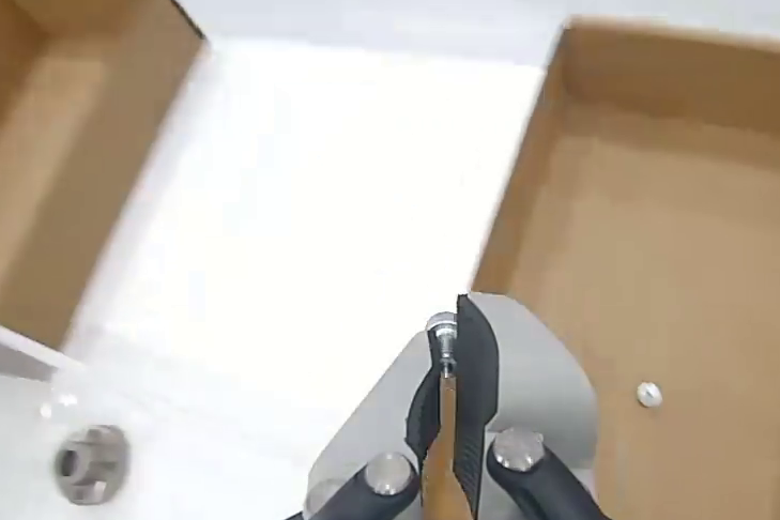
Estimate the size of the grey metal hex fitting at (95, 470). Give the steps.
True span ≈ 5.1 cm
Opposite edges: (80, 431), (107, 501)
Span in the image = √((107 - 80)² + (501 - 431)²) = 75 px
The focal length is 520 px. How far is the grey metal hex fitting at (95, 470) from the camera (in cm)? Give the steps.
Depth = focal length × true span / span in the image = 520 × 5.1 / 75 = 35.4 cm
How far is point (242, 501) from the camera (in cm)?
33.1
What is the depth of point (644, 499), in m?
0.284
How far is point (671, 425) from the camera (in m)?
0.292
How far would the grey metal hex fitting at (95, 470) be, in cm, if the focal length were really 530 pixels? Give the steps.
Depth = focal length × true span / span in the image = 530 × 5.1 / 75 = 36.0 cm
